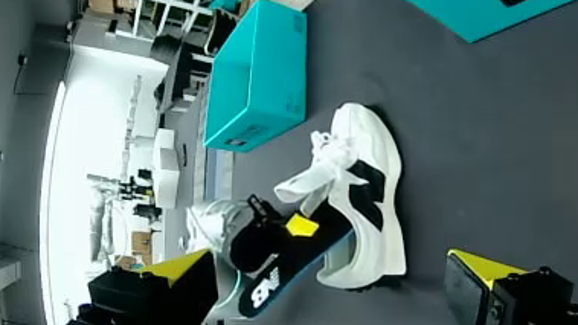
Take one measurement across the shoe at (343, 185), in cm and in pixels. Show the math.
Real span ≈ 23.9 cm
Edges: (318, 133), (387, 274)
Span in the image = sqrt((387 - 318)^2 + (274 - 133)^2) = 157 px
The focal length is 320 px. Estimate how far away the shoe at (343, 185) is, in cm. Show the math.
Depth = focal length * real span / span in the image = 320 * 23.9 / 157 = 48.7 cm
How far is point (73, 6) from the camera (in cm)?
344.8
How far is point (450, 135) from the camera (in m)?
0.41
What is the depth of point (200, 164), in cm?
151.3
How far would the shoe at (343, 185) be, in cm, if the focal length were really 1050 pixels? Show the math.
Depth = focal length * real span / span in the image = 1050 * 23.9 / 157 = 159.8 cm
